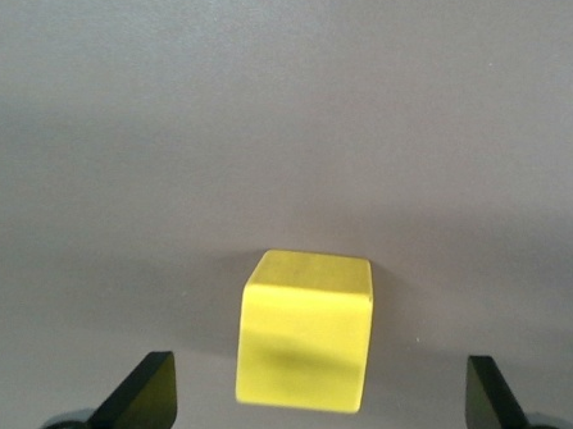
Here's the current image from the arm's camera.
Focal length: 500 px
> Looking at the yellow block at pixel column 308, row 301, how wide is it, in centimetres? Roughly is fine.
5
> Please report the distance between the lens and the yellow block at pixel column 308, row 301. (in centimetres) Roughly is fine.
18
